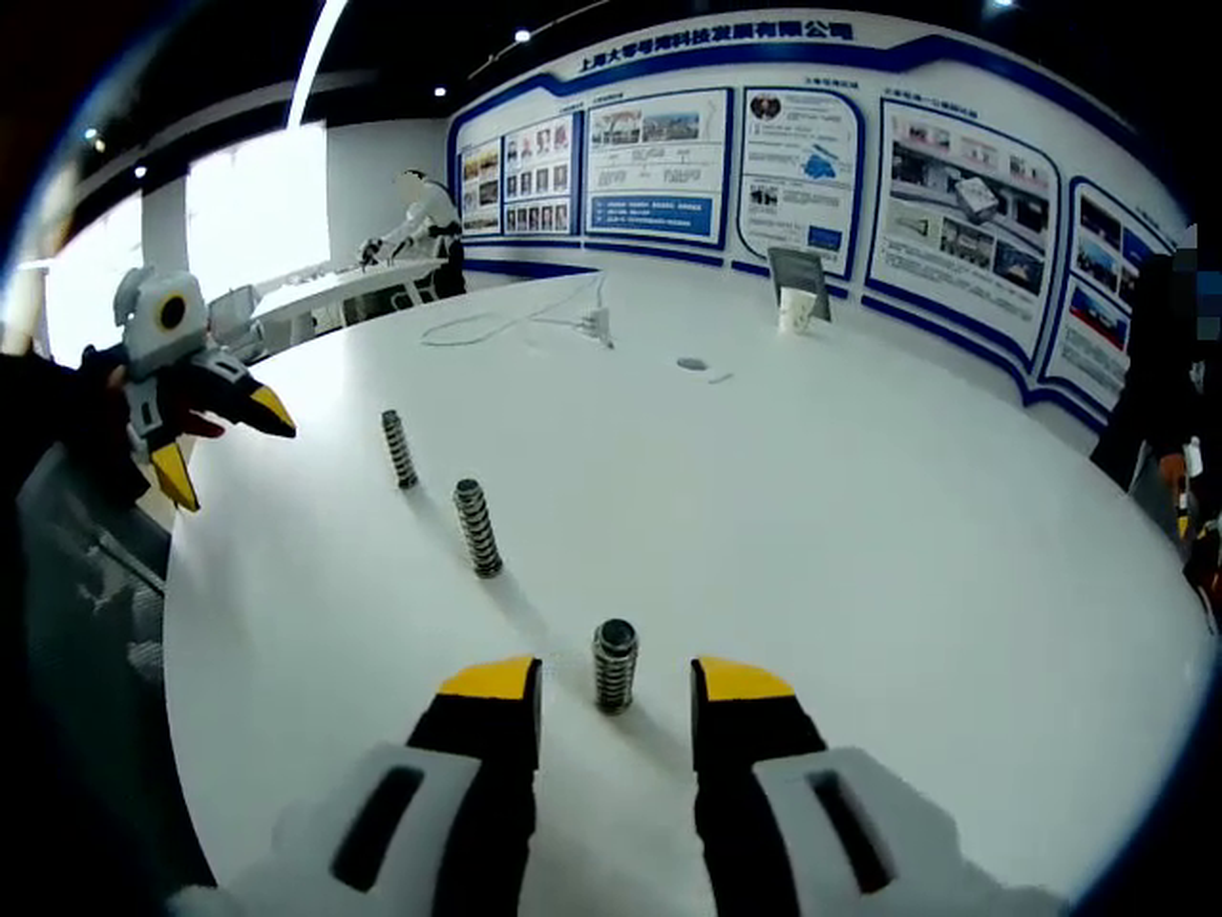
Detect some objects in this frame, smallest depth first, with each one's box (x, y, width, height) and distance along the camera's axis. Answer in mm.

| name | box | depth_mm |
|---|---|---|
| metal spring | [592, 619, 46, 95] | 118 |
| metal spring | [454, 480, 50, 99] | 178 |
| metal spring | [382, 411, 36, 78] | 261 |
| white paper cup | [779, 287, 38, 47] | 638 |
| gray chair | [768, 246, 64, 77] | 1106 |

